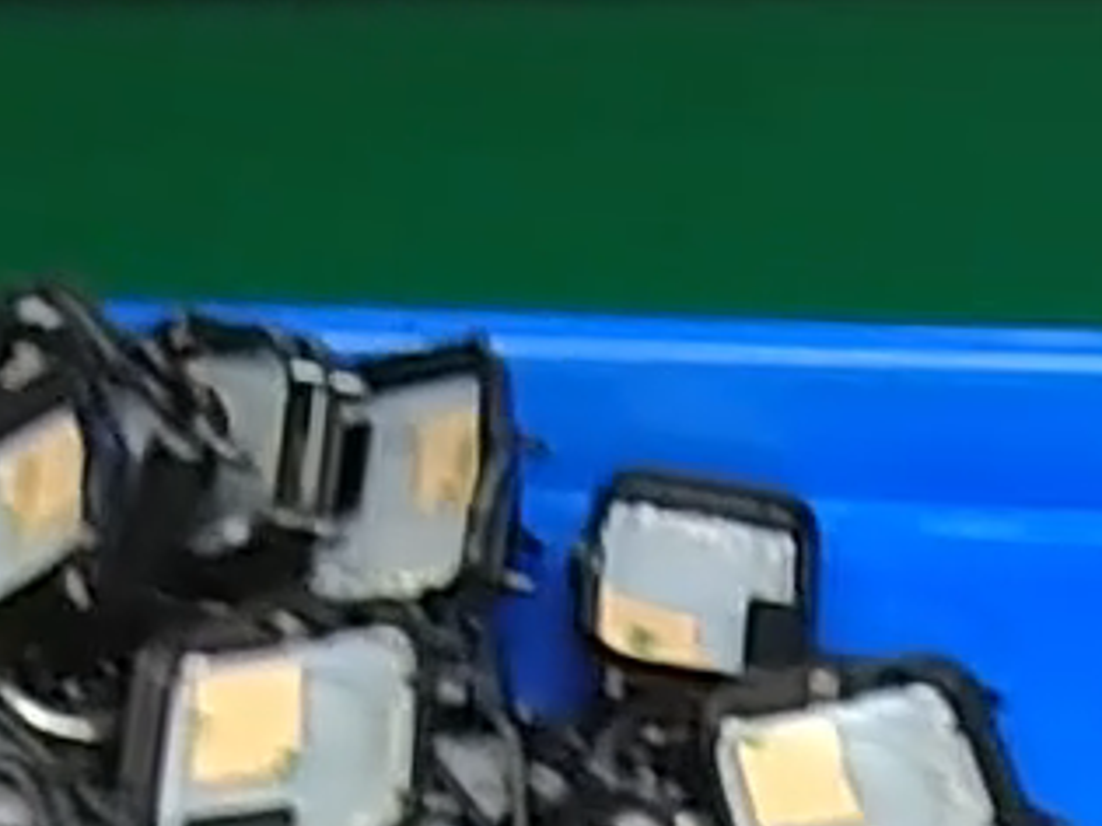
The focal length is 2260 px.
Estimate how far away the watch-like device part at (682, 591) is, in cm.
35.7
